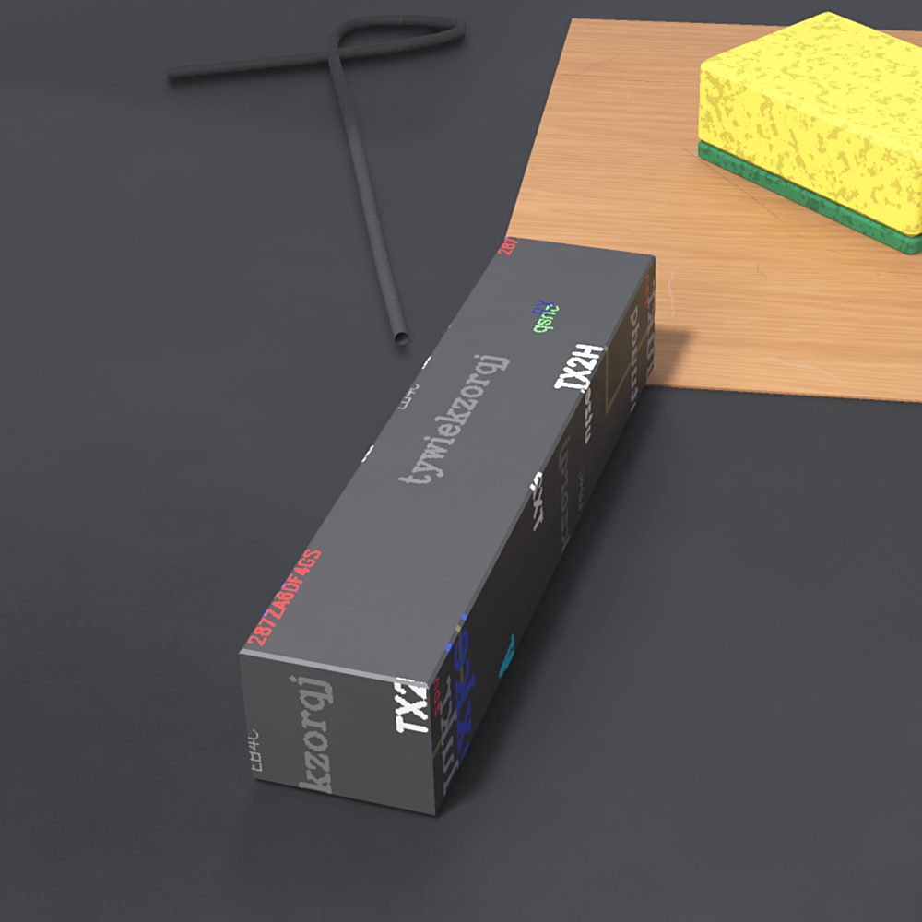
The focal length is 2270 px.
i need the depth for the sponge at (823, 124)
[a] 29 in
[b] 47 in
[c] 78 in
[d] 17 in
a
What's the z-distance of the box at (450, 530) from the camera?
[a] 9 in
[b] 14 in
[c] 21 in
c
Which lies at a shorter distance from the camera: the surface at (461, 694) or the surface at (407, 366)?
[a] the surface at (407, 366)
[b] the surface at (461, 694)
b
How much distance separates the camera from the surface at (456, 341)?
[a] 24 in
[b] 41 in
a
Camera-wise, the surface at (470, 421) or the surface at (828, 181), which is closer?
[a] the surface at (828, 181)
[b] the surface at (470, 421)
b
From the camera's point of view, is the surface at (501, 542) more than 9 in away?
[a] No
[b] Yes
b
